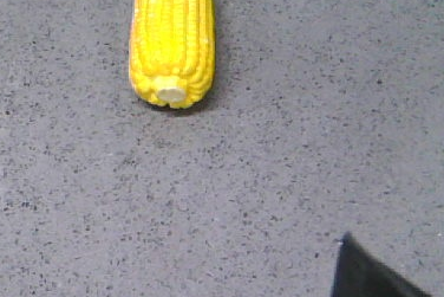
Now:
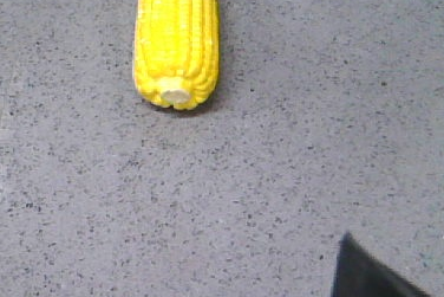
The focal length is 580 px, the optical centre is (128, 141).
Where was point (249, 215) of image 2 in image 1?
[245, 214]
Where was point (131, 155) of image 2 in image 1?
[127, 154]
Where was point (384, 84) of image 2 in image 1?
[380, 82]
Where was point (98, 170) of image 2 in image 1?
[94, 169]
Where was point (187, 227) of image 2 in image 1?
[182, 226]
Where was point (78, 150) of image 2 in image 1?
[74, 149]
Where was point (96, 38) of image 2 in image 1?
[92, 37]
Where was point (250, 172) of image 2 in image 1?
[246, 170]
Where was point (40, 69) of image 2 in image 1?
[36, 68]
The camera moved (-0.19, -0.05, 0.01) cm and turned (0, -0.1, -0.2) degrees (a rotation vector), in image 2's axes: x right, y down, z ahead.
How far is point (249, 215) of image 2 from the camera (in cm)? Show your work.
Match in image 1: (245, 214)
Lens distortion: small
Corrected for the turn = (245, 214) rotated by (0, 0.1, 0.2) degrees = (246, 214)
Parallax in x = 246 − 249 = -3 px, too small to triangulate
Estimated depth ≈ 31.8 cm
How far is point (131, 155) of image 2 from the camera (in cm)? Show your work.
Match in image 1: (127, 154)
Lens distortion: small
Corrected for the turn = (127, 154) rotated by (0, 0.1, 0.2) degrees = (128, 154)
Parallax in x = 128 − 131 = -3 px, too small to triangulate
Estimated depth ≈ 34.2 cm
